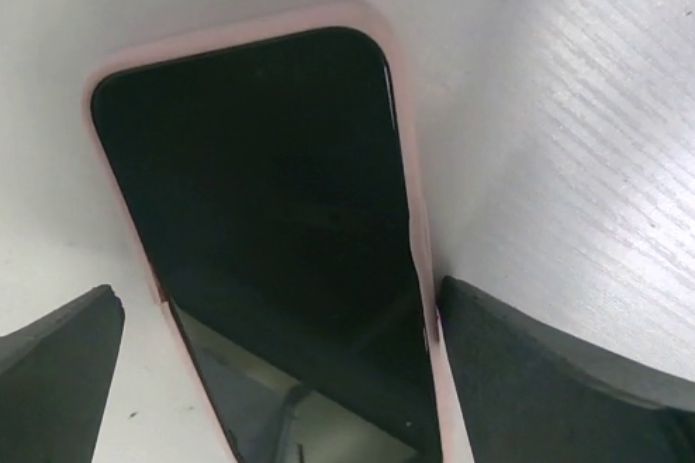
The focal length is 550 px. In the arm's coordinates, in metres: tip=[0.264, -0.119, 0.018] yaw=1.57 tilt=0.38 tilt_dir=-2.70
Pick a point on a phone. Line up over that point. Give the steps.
Phone: at (256, 138)
Spot straight below the gripper: (279, 291)
Gap right in the image ≈ -0.004 m
Gap up in the image ≈ 0.046 m
Image right, in the arm's axes = (cos(yaw), sin(yaw)) = (cos(1.57), sin(1.57)) = (0.001, 1.000)
Image up, in the arm's axes = (-sin(yaw), cos(yaw)) = (-1.000, 0.001)
Move = gap right × image right + gap up × image up = -0.004 × (0.001, 1.000) + 0.046 × (-1.000, 0.001) = (-0.046, -0.004) m
New position = tip + move = (0.264, -0.119) + (-0.046, -0.004) = (0.218, -0.123) m
Length of the move = √((-0.046)² + (-0.004)²) = 0.046 m
Lined up before the move (within 0.02 m)? 0.046 ≥ 0.02, so no
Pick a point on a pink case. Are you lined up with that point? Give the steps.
Pink case: at (346, 14)
Spot straight below the gripper: (279, 291)
Gap right in the image ≈ 0.014 m
Gap up in the image ≈ 0.072 m
Image right, in the arm's axes = (cos(yaw), sin(yaw)) = (cos(1.57), sin(1.57)) = (0.001, 1.000)
Image up, in the arm's axes = (-sin(yaw), cos(yaw)) = (-1.000, 0.001)
Move = gap right × image right + gap up × image up = 0.014 × (0.001, 1.000) + 0.072 × (-1.000, 0.001) = (-0.072, 0.014) m
New position = tip + move = (0.264, -0.119) + (-0.072, 0.014) = (0.192, -0.105) m
Length of the move = √((-0.072)² + 0.014²) = 0.073 m
Lined up (within 0.02 m)? 0.073 ≥ 0.02, so no
